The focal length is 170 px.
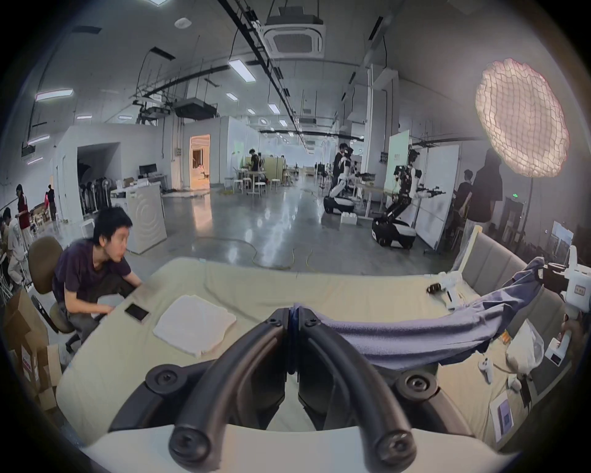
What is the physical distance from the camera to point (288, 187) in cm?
636.9

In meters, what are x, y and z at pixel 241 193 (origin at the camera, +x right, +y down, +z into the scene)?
(-1.725, -1.397, 5.251)

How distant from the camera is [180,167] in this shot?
5601 mm

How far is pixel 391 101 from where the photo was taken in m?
3.914

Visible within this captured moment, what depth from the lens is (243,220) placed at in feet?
10.080

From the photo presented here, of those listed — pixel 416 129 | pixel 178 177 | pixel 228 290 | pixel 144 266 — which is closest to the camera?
pixel 228 290

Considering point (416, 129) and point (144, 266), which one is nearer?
point (144, 266)

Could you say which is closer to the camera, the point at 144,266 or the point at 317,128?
the point at 144,266

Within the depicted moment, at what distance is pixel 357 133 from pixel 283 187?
3568mm

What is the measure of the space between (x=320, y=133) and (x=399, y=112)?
9.789 feet

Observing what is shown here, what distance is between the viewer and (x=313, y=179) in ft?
19.842

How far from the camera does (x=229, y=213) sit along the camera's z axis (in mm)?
3399

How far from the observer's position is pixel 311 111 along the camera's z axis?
5.775 meters

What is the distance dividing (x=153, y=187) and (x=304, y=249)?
83.15 inches

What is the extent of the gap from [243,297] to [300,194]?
504.5 cm

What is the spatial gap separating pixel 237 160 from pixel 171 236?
4950 millimetres

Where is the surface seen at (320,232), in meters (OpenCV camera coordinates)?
(0.388, -0.073, 2.754)

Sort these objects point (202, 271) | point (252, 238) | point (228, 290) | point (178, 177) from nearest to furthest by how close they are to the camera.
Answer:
point (228, 290) < point (202, 271) < point (252, 238) < point (178, 177)

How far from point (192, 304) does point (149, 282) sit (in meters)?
0.375

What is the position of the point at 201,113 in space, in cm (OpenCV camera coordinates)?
(-334.3, -437.4, 456.5)

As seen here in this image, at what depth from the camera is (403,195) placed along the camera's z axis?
2200 millimetres

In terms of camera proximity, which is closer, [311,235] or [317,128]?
[311,235]

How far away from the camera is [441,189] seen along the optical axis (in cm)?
206.5
